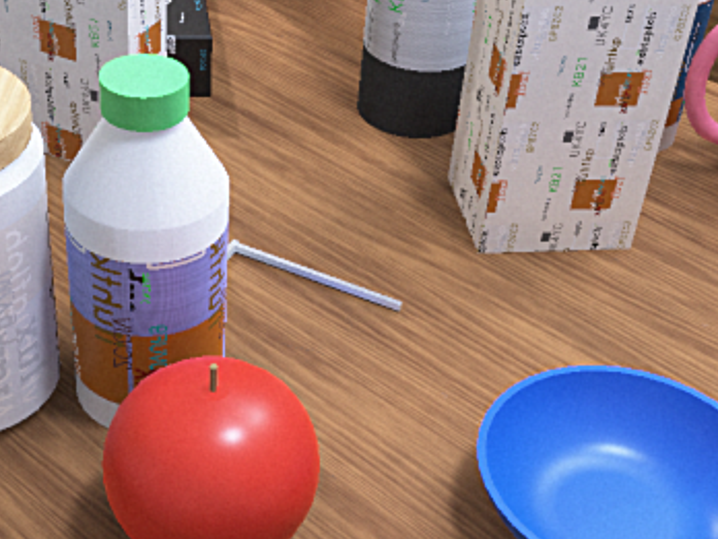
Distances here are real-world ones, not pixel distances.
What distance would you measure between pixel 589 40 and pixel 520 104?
0.038 m

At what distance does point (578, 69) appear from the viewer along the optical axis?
1.781 ft

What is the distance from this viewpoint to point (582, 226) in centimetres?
59.6

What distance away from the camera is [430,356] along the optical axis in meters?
0.534

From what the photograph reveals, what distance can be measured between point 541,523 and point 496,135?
0.183 metres

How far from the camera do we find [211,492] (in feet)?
1.281

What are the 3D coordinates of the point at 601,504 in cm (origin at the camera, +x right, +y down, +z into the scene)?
(8.9, 8.7, 47.0)

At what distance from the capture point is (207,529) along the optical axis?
1.292 feet

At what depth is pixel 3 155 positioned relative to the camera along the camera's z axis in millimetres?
410

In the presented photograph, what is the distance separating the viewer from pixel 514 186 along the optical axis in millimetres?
575

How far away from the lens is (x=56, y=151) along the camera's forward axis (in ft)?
2.062

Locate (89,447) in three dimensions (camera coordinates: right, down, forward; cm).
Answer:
(-10.3, 6.8, 47.4)
